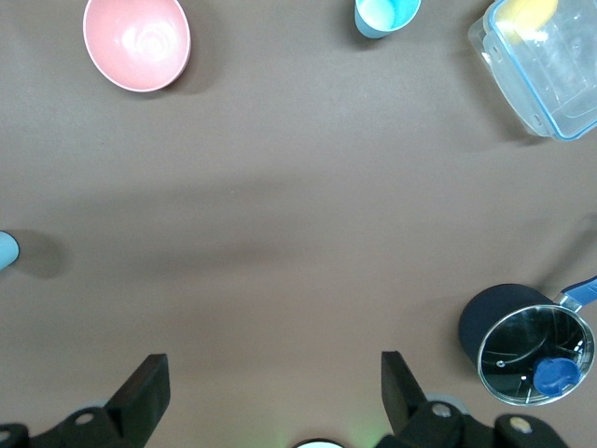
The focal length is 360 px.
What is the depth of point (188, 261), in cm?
59.2
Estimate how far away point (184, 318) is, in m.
0.620
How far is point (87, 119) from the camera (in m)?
0.536
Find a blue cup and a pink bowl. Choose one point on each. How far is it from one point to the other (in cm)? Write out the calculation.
Blue cup: pixel (378, 18), depth: about 49.0 cm
Pink bowl: pixel (137, 39), depth: about 49.6 cm
Offset in the image plane: about 33.3 cm
Depth offset = 49.6 - 49.0 = 0.6 cm
Total distance = sqrt(offset in the image plane^2 + depth offset^2) = sqrt(33.3^2 + 0.6^2) = 33.3 cm
